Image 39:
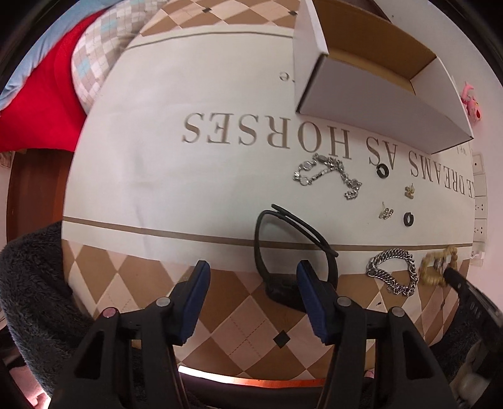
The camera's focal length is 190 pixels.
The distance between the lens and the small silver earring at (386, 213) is 144 millimeters.
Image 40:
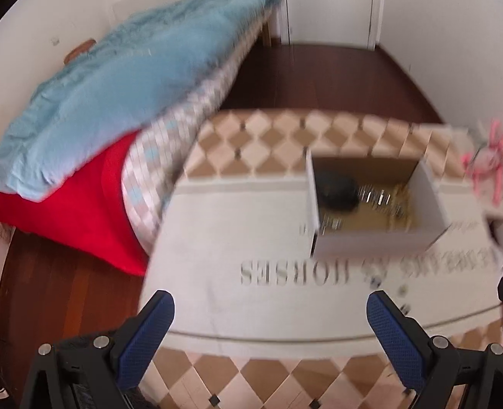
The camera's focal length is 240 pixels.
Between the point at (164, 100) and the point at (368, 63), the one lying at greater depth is the point at (368, 63).
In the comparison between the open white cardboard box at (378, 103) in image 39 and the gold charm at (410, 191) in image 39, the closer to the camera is the open white cardboard box.
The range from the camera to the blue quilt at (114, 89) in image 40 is 381 millimeters.
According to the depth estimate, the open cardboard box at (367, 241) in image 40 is 250 millimeters from the camera.
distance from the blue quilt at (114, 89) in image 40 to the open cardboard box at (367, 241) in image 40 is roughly 520 millimeters
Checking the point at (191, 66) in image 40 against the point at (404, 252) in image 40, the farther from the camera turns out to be the point at (191, 66) in image 40.
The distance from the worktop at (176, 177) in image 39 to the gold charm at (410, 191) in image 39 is 218 millimeters.
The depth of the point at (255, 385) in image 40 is 215 millimeters.
